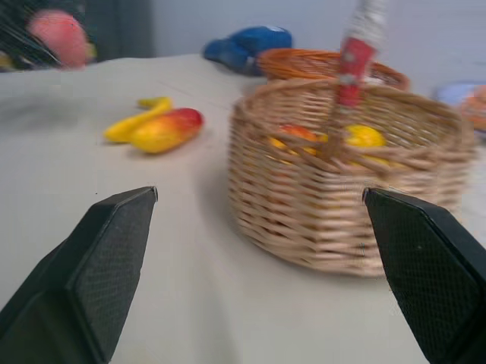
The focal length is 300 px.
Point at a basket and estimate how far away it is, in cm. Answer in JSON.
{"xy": [296, 202], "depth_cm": 20.7}
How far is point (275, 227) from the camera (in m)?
0.227
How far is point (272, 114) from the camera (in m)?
0.338
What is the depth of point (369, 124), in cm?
35.9
